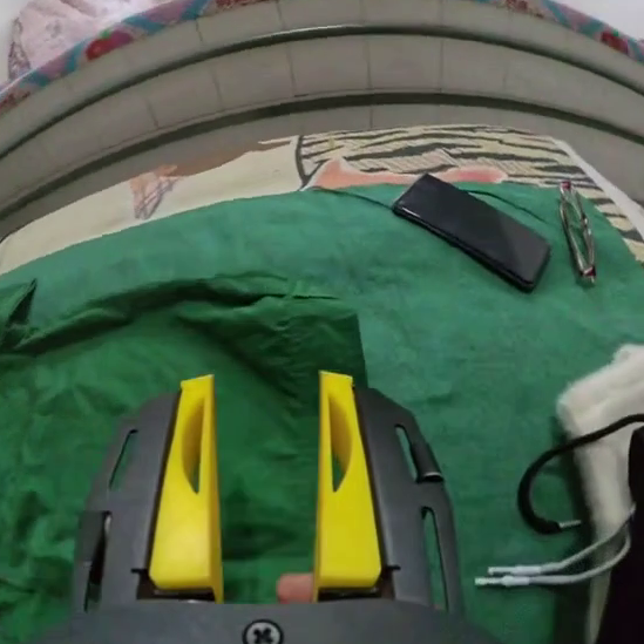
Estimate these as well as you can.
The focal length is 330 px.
Q1. What is the direct line distance between the point at (24, 604) and the point at (400, 338)?
(1) 1281 mm (2) 2065 mm (3) 493 mm (4) 795 mm
A1. 3

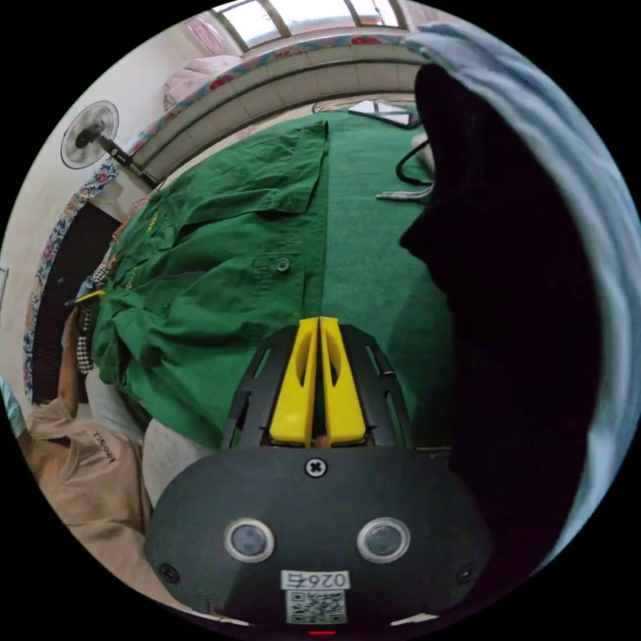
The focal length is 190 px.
Q2. What is the direct line distance between the point at (265, 248) and the point at (450, 423)?
(1) 322 mm (2) 459 mm
A2. 1

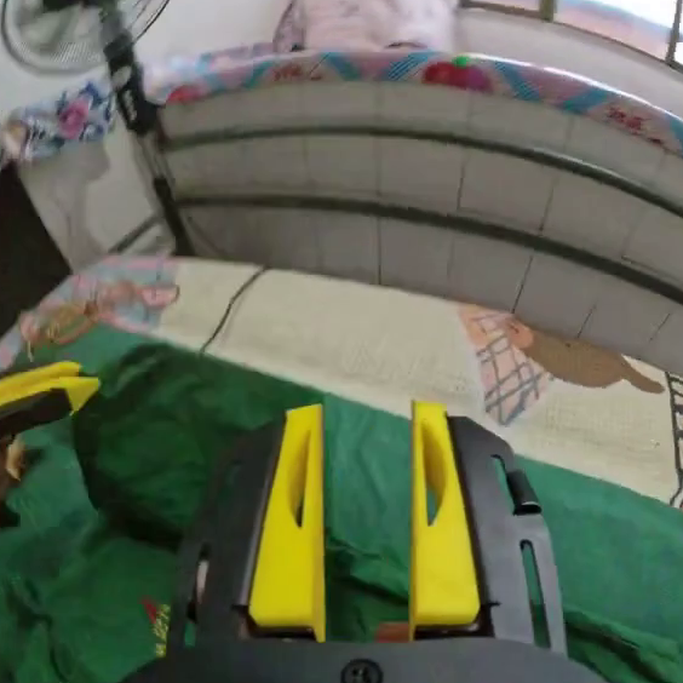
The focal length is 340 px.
Q3. What is the direct line distance between the point at (647, 440) and the point at (277, 246)?
(1) 758 mm (2) 2240 mm (3) 1303 mm (4) 441 mm
A3. 3

